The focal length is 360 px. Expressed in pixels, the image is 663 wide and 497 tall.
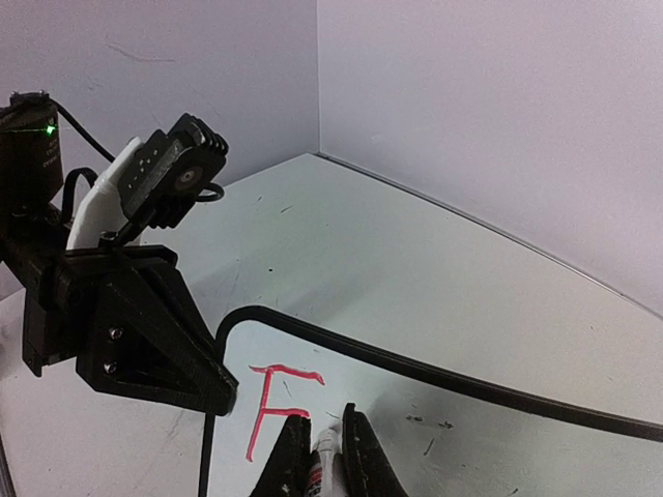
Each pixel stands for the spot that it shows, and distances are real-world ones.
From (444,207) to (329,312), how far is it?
35.4cm

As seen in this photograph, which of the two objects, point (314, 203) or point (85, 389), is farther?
point (314, 203)

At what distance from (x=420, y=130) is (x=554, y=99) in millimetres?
255

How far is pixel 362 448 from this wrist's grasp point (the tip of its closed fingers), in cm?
2.3

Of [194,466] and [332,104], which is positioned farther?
[332,104]

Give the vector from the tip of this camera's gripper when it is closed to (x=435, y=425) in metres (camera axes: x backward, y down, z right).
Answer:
(-0.021, 0.012, 0.038)

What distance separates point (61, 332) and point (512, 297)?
0.462 meters

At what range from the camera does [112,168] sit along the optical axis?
0.145 metres

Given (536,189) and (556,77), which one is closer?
(556,77)

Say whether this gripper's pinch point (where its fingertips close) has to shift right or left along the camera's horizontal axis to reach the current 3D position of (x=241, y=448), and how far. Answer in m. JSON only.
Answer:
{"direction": "left", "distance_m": 0.042}

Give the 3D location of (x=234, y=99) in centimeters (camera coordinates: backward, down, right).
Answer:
(-61.4, -28.0, -16.8)

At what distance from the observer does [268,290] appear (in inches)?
17.15

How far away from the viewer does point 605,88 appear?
1.107 feet

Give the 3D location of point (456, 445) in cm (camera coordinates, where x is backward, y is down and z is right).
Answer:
(-11.1, 7.2, 4.8)

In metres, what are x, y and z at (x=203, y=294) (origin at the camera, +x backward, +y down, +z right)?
(-0.431, 0.056, -0.153)

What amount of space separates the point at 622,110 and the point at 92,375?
595 mm

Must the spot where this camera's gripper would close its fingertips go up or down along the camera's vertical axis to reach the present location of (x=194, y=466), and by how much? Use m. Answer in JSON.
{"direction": "down", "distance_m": 0.137}

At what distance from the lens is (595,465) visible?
0.292 ft

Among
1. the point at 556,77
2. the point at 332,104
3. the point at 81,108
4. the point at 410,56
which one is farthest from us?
the point at 332,104

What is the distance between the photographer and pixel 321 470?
0.071 metres

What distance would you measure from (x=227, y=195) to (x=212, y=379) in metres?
0.533

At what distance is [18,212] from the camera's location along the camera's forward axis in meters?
0.155

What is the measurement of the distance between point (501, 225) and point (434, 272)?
203 mm

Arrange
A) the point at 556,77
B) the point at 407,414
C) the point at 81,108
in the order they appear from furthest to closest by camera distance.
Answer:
the point at 81,108 > the point at 556,77 > the point at 407,414

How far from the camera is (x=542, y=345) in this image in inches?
13.75

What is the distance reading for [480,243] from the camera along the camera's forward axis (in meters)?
0.507

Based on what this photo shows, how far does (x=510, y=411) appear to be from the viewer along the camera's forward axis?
0.104m
